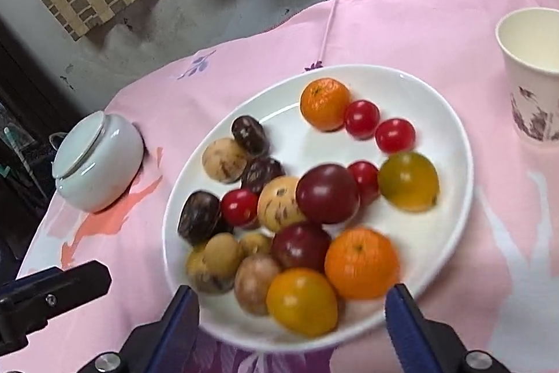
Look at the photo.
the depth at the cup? Around 6.2 in.
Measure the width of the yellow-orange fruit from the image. It's about 1.6 in across.
